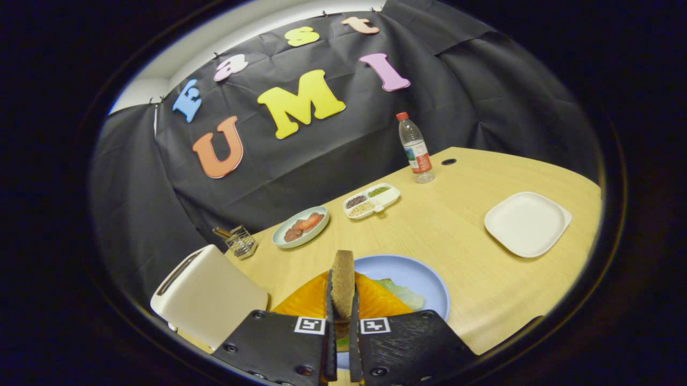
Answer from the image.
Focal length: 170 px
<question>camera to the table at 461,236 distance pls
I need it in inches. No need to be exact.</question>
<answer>~9 inches</answer>
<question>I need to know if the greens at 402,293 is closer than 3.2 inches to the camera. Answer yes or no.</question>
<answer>no</answer>
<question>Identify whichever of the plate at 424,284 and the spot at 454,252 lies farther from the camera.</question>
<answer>the spot at 454,252</answer>
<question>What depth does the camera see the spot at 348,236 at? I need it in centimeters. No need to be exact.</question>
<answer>~39 centimeters</answer>
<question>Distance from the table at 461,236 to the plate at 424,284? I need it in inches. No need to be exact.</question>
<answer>~5 inches</answer>
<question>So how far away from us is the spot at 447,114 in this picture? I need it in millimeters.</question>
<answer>~731 millimeters</answer>
